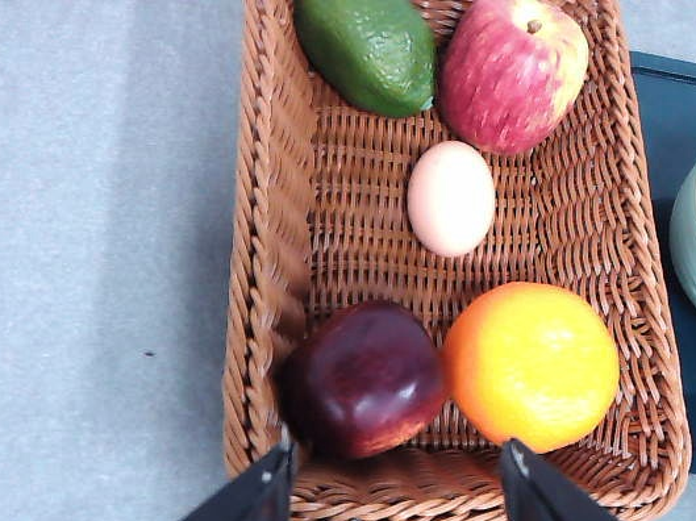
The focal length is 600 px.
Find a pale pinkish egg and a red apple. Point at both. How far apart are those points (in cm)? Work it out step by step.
Pale pinkish egg: at (450, 184), depth ≈ 28.7 cm
Red apple: at (515, 59), depth ≈ 27.8 cm
Offset in the image plane ≈ 6.3 cm
Depth offset = 28.7 − 27.8 = 0.9 cm
Straight-line distance = √(offset in the image plane² + depth offset²) = √(6.3² + 0.9²) = 6.4 cm
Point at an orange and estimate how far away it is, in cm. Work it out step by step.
Pixel: (529, 351)
Opposite edges: (477, 298), (586, 433)
Apparent size = √((586 − 477)² + (433 − 298)²) = 174 px
Actual size ≈ 7.4 cm
Depth = focal length × actual size ÷ apparent size = 600 × 7.4 ÷ 174 = 25.5 cm
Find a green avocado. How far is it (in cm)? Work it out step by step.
Pixel: (371, 46)
Opposite edges: (309, 58), (434, 58)
Apparent size = 434 − 309 = 125 px
Actual size ≈ 6.4 cm
Depth = focal length × actual size ÷ apparent size = 600 × 6.4 ÷ 125 = 30.7 cm
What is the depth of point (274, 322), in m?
0.238
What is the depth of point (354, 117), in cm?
32.6
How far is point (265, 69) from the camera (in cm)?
26.1
